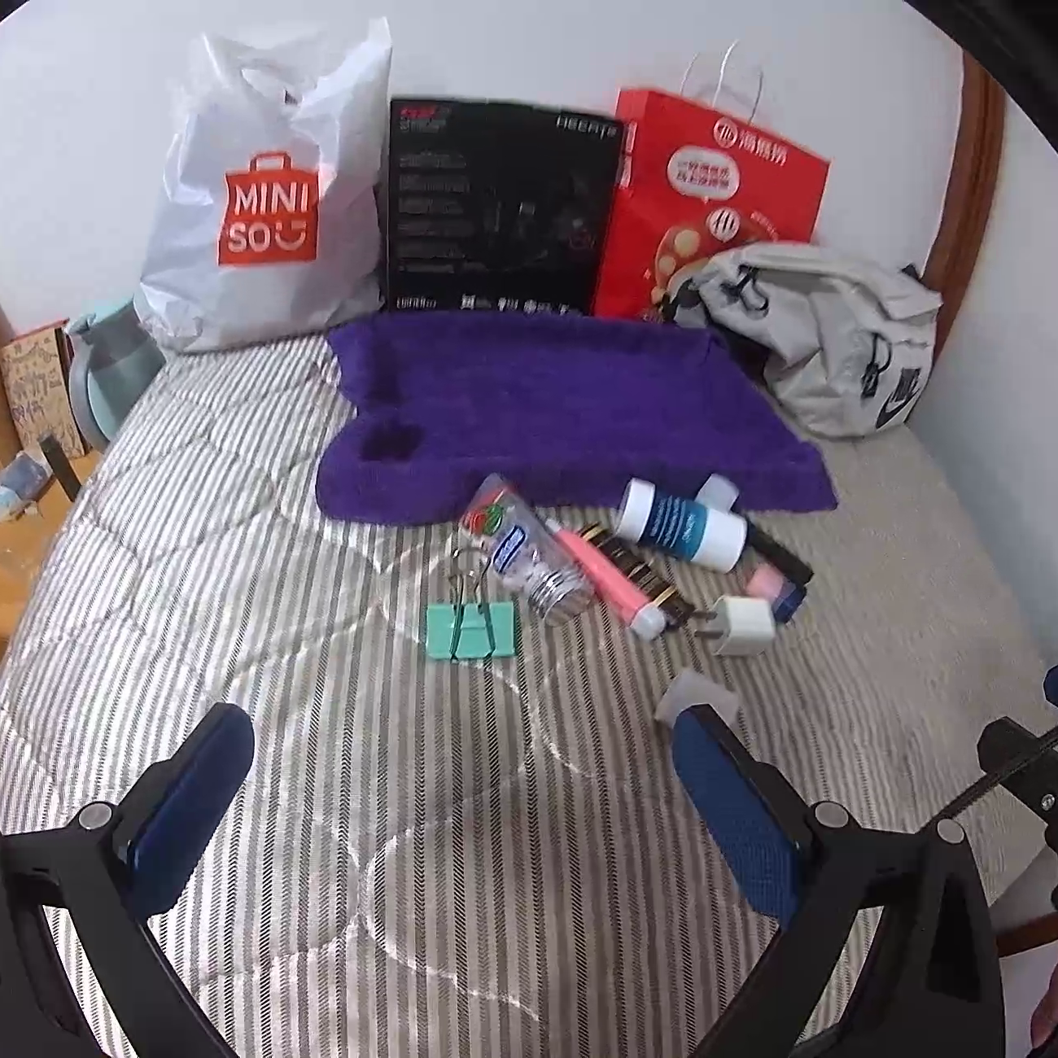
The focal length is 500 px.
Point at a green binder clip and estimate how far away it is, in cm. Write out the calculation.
Position in the image: (470, 629)
Edges: (430, 604), (513, 604)
Span in the image = 513 - 430 = 83 px
Actual span ≈ 4.1 cm
Distance = focal length · actual span / span in the image = 500 · 4.1 / 83 = 24.7 cm
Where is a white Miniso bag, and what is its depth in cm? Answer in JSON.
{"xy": [265, 203], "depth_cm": 30.2}
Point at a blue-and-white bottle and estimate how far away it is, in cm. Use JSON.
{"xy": [682, 525], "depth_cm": 26.2}
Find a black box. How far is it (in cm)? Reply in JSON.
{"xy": [501, 216], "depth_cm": 38.2}
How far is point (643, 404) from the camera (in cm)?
38.0
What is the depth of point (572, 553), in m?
0.268
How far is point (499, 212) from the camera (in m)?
0.378
